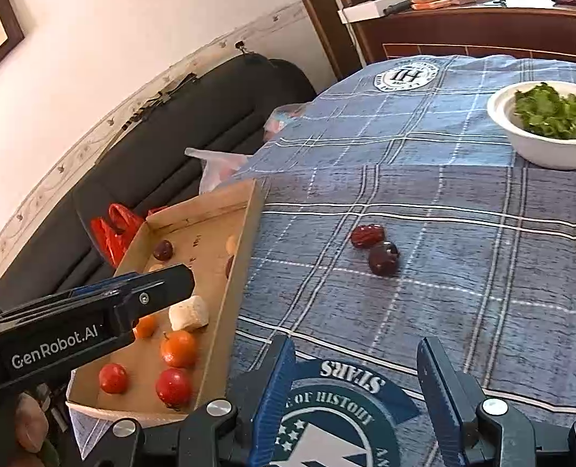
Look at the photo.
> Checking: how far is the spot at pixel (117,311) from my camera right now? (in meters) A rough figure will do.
It's about 0.10 m away.
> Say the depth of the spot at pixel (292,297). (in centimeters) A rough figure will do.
The depth is 30 cm.
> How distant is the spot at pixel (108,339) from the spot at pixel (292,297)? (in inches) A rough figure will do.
Estimated: 8 in.
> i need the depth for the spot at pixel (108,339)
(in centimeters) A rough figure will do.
Depth: 10 cm.
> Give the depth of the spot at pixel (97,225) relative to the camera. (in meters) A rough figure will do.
Roughly 1.03 m from the viewpoint.
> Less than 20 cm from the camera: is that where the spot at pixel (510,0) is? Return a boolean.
False
